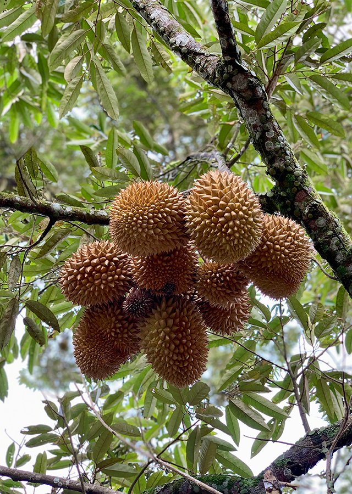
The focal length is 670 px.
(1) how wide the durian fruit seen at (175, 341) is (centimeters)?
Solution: Around 12.0 centimeters across.
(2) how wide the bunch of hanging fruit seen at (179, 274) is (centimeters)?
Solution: Around 44.6 centimeters across.
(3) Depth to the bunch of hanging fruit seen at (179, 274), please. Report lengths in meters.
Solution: It's 1.219 meters away.
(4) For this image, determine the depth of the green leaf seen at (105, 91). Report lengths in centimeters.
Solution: Depth: 151.0 centimeters.
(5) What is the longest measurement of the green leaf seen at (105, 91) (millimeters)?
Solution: I'd guess 149 millimeters.
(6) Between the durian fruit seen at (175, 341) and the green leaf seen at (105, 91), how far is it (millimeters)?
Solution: Estimated: 628 millimeters.
